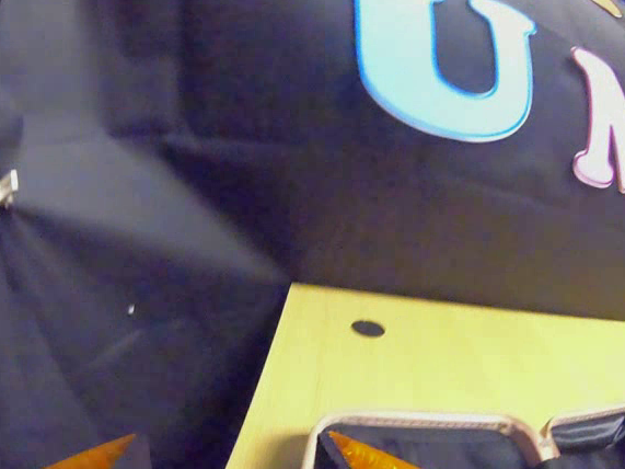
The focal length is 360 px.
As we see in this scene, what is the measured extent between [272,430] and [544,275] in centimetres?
56.9

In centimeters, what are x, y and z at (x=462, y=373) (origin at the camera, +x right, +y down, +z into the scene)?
(22.1, 20.7, 43.2)

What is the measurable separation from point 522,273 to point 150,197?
0.637 m

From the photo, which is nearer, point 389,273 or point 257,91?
point 257,91

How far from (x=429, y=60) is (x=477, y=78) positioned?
77mm

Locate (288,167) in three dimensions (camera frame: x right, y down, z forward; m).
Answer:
(-0.031, -0.108, 0.494)

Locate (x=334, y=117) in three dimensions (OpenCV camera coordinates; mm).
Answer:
(35, -179, 456)

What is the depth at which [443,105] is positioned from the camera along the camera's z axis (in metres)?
0.435

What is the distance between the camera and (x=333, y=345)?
18.45 inches

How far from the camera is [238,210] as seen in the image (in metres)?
0.525

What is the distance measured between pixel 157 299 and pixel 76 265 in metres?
0.150

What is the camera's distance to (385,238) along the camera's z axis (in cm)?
55.5

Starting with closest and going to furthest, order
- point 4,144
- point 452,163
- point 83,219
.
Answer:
1. point 4,144
2. point 83,219
3. point 452,163

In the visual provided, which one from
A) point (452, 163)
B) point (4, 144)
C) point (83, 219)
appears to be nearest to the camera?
point (4, 144)

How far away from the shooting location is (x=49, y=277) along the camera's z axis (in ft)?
1.133

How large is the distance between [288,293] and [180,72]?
433mm

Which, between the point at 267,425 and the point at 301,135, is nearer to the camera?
the point at 267,425

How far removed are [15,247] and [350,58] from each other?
1.599ft

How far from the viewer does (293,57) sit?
41.2 centimetres

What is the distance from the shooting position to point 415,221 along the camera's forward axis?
0.537 metres

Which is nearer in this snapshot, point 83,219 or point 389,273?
point 83,219

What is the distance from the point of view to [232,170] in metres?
0.492

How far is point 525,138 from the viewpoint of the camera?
1.481 feet
